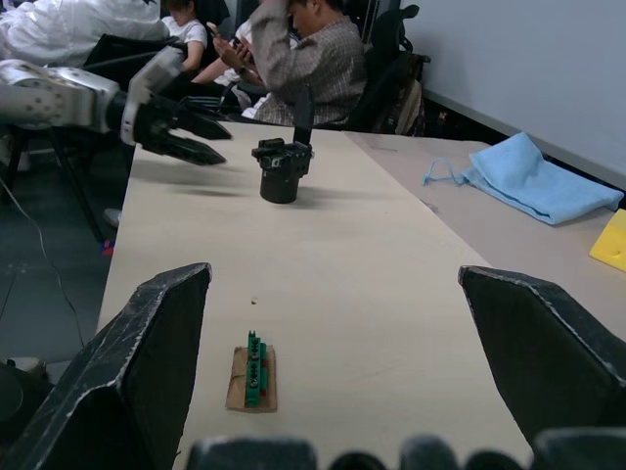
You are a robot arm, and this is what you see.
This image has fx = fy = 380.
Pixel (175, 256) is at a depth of 336 mm.
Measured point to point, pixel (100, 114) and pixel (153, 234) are 170 mm apart.
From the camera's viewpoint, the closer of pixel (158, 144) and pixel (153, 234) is pixel (153, 234).
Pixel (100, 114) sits 419 mm from the camera.
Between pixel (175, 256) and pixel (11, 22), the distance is 1316 mm.
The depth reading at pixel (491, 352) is 90 mm.
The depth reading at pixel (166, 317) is 72 mm.
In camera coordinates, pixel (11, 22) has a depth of 1145 mm.
